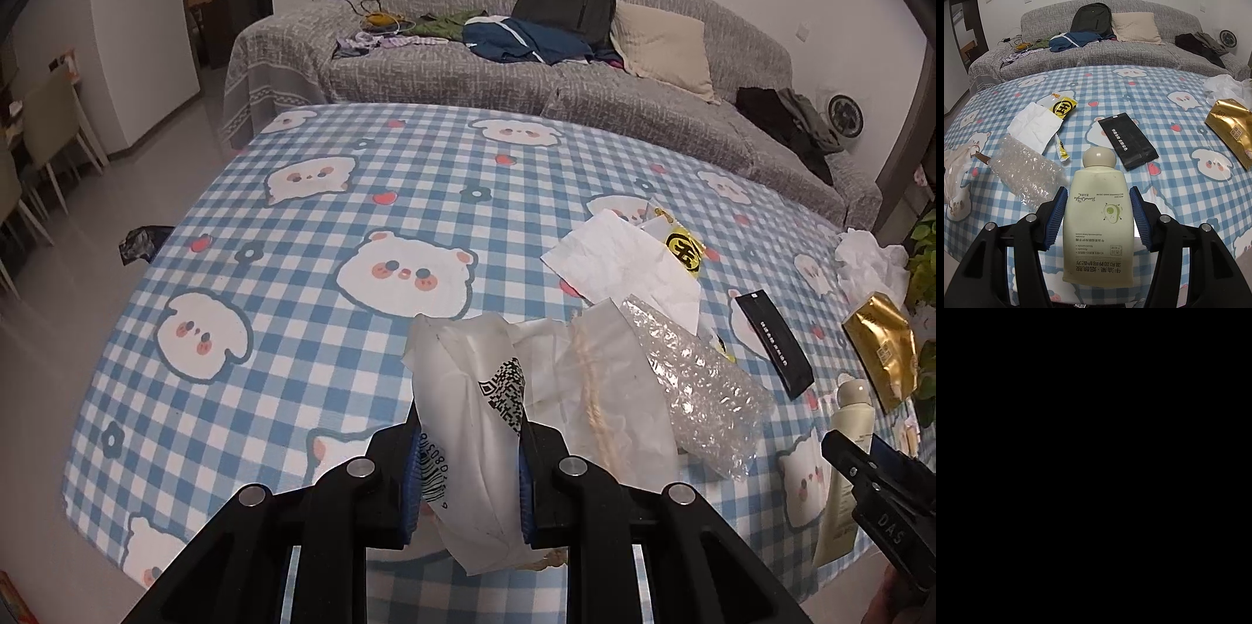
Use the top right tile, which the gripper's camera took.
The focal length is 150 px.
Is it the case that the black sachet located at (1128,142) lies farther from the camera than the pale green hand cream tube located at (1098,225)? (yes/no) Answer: Yes.
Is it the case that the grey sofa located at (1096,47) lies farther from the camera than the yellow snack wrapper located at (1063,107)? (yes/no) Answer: Yes.
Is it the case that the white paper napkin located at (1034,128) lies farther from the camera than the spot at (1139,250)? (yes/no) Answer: Yes.
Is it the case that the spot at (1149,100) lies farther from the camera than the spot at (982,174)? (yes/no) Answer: Yes.
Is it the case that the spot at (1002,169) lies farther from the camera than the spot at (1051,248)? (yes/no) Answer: Yes.
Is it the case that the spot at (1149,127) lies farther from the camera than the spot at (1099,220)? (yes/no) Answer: Yes.
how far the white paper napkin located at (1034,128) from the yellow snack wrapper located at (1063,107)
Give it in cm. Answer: Looks like 7.4 cm.
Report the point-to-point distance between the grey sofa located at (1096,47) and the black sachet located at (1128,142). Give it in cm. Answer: Best guess: 86.0 cm.
